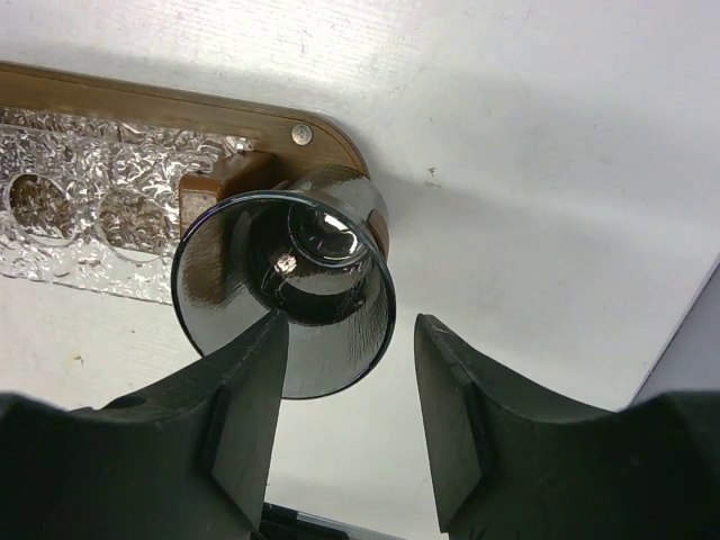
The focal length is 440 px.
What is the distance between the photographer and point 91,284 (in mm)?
214

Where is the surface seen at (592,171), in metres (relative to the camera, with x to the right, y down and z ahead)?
(0.137, -0.057, 0.257)

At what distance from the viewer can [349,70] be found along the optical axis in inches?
9.87

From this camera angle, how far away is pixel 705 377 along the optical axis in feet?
0.974

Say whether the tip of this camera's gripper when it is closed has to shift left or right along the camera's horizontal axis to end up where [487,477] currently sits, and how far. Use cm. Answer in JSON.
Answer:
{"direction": "right", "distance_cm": 2.3}

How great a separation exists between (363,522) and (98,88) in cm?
39.0

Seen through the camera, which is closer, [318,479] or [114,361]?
[114,361]

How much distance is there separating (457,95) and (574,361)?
19.7 cm

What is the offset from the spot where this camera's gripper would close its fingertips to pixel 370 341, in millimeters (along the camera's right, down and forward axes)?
(8, 9, 21)

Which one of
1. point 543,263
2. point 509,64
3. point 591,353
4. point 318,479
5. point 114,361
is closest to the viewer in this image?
point 509,64

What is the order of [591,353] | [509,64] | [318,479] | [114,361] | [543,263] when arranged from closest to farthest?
1. [509,64]
2. [543,263]
3. [591,353]
4. [114,361]
5. [318,479]

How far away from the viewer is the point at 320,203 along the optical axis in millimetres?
142

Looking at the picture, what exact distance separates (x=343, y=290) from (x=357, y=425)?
0.166 meters

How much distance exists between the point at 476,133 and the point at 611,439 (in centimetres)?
23.9

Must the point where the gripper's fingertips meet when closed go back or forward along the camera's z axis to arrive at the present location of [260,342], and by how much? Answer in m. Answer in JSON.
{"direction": "back", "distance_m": 0.038}

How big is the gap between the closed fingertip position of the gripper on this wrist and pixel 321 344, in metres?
0.048

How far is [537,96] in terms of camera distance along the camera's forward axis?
9.65 inches

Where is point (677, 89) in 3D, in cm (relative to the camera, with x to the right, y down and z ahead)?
(17.3, -9.7, 23.6)

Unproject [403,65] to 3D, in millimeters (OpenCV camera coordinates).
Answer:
(26, -113, 247)

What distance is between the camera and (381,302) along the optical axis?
166 mm

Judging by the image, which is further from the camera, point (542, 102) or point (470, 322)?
point (470, 322)

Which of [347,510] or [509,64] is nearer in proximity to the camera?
[509,64]

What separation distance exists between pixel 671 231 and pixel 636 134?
0.213 ft

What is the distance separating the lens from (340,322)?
0.668 feet

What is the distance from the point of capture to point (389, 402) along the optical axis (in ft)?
1.109

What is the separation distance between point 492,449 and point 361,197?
148mm

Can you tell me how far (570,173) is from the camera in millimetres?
259
